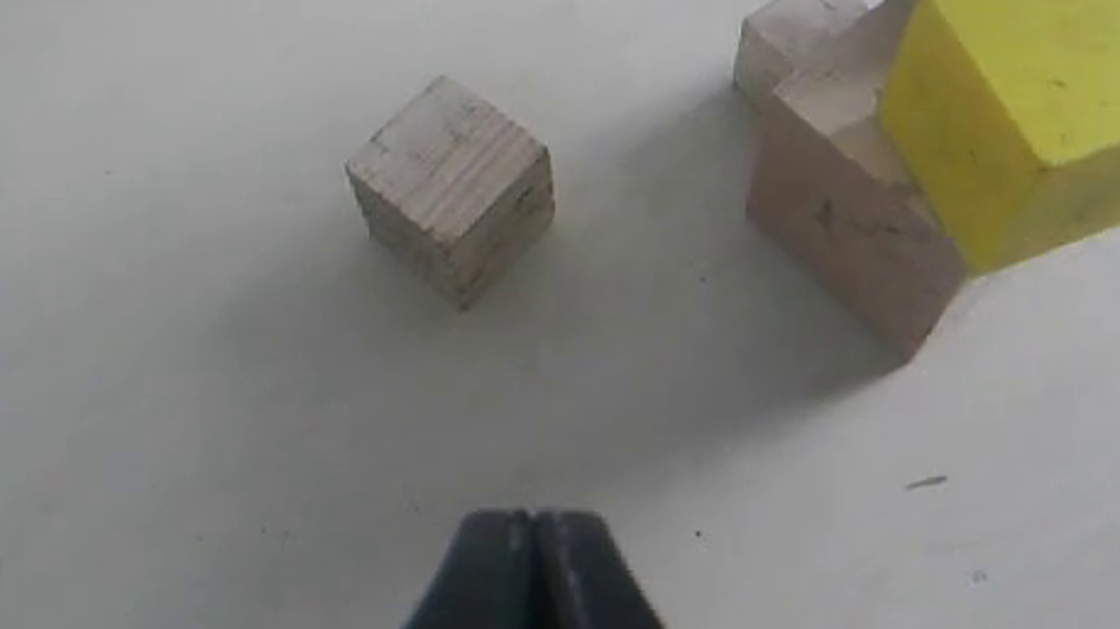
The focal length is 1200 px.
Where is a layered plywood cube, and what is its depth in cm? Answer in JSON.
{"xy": [453, 189], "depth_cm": 39.6}
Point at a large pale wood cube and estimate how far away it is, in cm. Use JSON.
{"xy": [854, 214], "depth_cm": 37.9}
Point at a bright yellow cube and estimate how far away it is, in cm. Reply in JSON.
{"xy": [1062, 79], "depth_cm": 28.6}
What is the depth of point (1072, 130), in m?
0.280
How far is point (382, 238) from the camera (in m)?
0.437
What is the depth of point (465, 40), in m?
0.480
